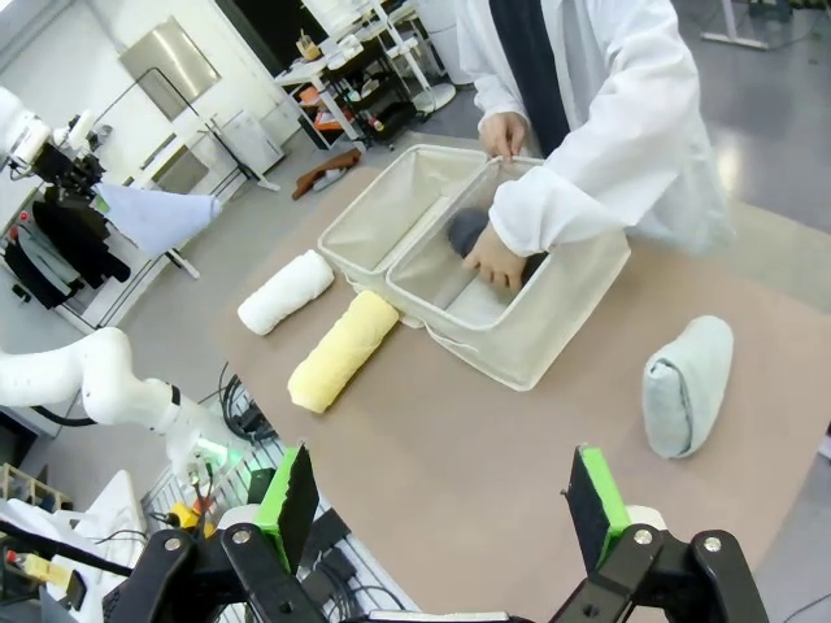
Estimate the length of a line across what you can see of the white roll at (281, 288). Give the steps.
Real span ≈ 8.1 cm
Endpoints: (272, 277), (296, 308)
Span in pixels = √((296 - 272)² + (308 - 277)²) = 39 px
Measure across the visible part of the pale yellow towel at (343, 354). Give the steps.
Real span ≈ 7.3 cm
Endpoints: (323, 339), (359, 367)
Span in pixels = √((359 - 323)² + (367 - 339)²) = 46 px
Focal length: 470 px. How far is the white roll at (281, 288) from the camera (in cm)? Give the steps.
Depth = focal length · real span / span in pixels = 470 · 8.1 / 39 = 97.6 cm
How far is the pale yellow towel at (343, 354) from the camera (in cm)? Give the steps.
Depth = focal length · real span / span in pixels = 470 · 7.3 / 46 = 74.6 cm
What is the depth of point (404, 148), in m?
3.033
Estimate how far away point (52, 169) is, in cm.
58.9
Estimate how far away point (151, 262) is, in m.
3.912
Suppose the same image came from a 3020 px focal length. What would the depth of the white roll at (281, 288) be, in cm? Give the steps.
Depth = focal length · real span / span in pixels = 3020 · 8.1 / 39 = 627.2 cm
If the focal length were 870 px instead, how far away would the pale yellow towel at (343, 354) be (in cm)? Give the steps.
Depth = focal length · real span / span in pixels = 870 · 7.3 / 46 = 138.1 cm
